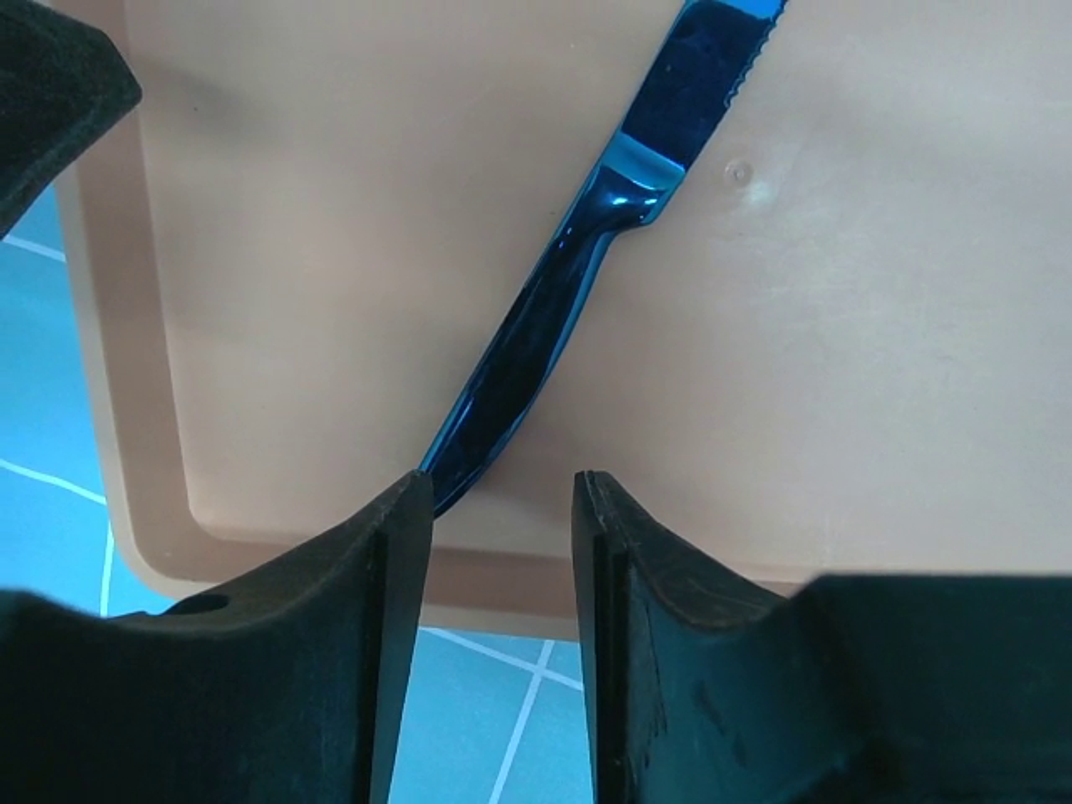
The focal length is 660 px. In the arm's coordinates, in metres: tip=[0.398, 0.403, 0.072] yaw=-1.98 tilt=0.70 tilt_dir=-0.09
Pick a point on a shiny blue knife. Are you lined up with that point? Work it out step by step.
Shiny blue knife: at (716, 37)
Spot straight below the gripper: (533, 445)
Error right in the image ≈ 0.041 m
Error up in the image ≈ 0.099 m
Image right, in the arm's axes = (cos(yaw), sin(yaw)) = (cos(-1.98), sin(-1.98)) = (-0.398, -0.917)
Image up, in the arm's axes = (-sin(yaw), cos(yaw)) = (0.917, -0.398)
Move = error right × image right + error up × image up = 0.041 × (-0.398, -0.917) + 0.099 × (0.917, -0.398) = (0.074, -0.077) m
New position = tip + move = (0.398, 0.403) + (0.074, -0.077) = (0.472, 0.326) m
Distance to move = √(0.074² + (-0.077)²) = 0.107 m
Lined up (within 0.02 m)? 0.107 ≥ 0.02, so no
